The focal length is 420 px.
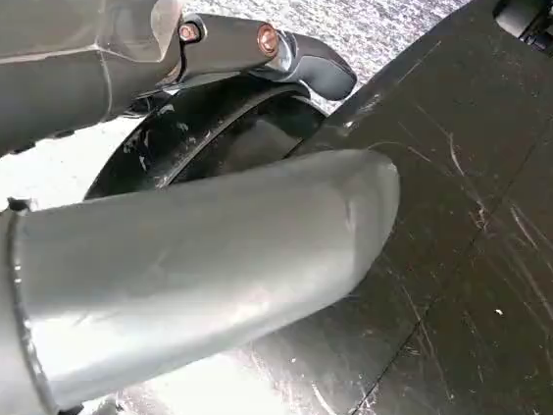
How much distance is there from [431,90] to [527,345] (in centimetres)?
9.8

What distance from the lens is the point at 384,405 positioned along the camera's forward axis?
4.39 inches

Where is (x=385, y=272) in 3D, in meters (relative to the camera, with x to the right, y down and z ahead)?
(0.032, 0.019, 0.127)

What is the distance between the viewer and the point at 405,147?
0.152 meters

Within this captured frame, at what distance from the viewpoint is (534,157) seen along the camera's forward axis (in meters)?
0.165

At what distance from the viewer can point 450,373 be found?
11.8 centimetres

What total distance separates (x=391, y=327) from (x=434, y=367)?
0.015 m

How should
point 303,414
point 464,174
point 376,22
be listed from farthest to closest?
point 376,22 > point 464,174 > point 303,414

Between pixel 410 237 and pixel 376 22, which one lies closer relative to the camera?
pixel 410 237

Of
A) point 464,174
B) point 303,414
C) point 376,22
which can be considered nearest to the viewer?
point 303,414

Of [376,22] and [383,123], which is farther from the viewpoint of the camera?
[376,22]

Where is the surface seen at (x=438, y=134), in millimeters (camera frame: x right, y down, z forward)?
(59, -27, 159)

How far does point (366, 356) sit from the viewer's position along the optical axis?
116 millimetres

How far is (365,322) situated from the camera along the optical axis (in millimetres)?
120

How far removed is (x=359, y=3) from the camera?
1619 mm

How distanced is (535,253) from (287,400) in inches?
3.74

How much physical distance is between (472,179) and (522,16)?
191 mm

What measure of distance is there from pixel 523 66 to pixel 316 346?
162 mm

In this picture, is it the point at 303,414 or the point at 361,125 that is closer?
the point at 303,414

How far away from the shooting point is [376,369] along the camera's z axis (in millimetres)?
115

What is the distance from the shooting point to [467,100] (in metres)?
0.173

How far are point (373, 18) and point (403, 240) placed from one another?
1.679 m

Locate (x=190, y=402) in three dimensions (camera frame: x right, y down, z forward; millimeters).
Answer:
(-23, 53, 111)
